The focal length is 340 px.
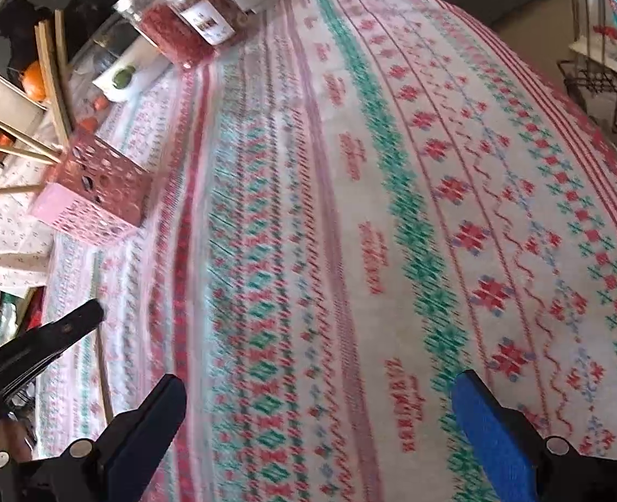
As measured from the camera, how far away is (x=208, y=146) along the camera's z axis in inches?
11.21

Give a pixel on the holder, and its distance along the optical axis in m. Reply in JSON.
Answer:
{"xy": [99, 192], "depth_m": 0.254}

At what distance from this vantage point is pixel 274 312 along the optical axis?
182 mm

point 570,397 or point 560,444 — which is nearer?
point 560,444

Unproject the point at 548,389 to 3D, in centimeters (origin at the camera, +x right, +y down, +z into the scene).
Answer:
(9.6, 5.3, 10.1)

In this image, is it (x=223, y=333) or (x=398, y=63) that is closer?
(x=223, y=333)

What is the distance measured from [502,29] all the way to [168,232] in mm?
815

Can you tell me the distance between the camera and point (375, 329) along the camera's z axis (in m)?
0.147

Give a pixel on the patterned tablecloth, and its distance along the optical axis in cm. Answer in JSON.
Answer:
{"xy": [380, 196], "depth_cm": 17.7}

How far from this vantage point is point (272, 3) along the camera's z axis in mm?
377

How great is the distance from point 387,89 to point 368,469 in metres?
0.227

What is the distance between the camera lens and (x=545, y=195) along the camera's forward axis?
0.426 ft

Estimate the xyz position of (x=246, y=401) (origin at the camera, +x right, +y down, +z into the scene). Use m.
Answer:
(-0.034, 0.079, 0.164)

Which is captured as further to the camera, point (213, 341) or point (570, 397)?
point (213, 341)

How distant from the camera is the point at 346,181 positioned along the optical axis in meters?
0.193

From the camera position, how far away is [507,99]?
0.522ft

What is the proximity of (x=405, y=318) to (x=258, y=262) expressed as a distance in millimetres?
96

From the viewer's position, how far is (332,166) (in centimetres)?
20.4

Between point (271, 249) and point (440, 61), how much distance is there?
0.576 feet
